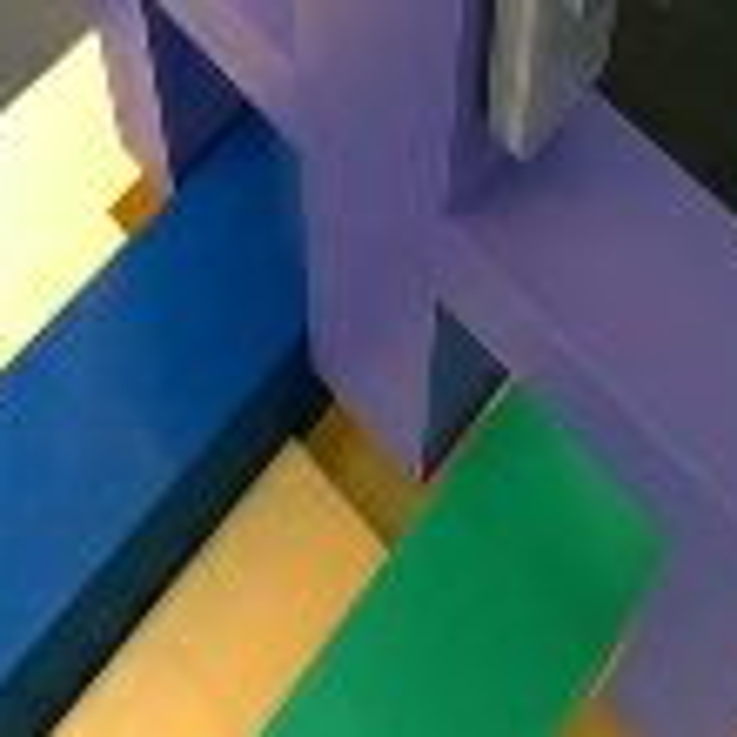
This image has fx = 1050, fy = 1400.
Are the camera and the spot at (170, 304) less than 20 in apart?
Answer:
Yes.
Are the camera and the spot at (458, 673) less than 4 in apart?
Answer:
No.
Are the camera and the spot at (592, 318) less than 3 in apart?
Answer:
No.
Are the camera and the spot at (592, 271) less than 3 in apart?
Answer:
No.
Are the camera and the spot at (117, 311) less than 10 in apart?
Answer:
Yes.
Are the camera and the spot at (137, 405) less than 10 in apart?
Answer:
Yes.
Would you say the spot at (211, 391) lies more than 16 in from where the camera is?
Answer:
No.
I'd like to know the distance between the spot at (592, 318) and the spot at (211, 391). Use inches. A rough figure will do.
Answer:
About 3 in.
